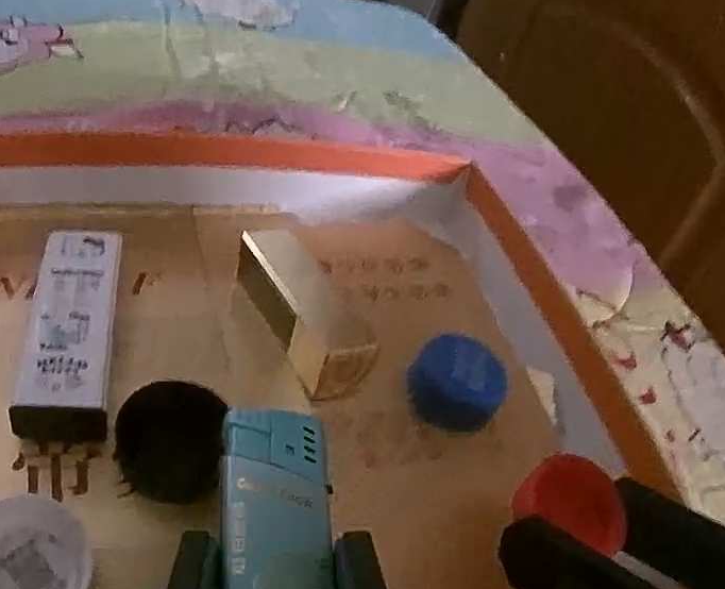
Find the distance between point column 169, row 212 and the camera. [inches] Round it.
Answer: 9
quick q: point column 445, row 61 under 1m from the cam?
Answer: Yes
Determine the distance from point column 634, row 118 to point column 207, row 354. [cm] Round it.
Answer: 67
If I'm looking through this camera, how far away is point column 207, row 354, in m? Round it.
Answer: 0.19
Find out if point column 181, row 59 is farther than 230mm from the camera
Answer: Yes
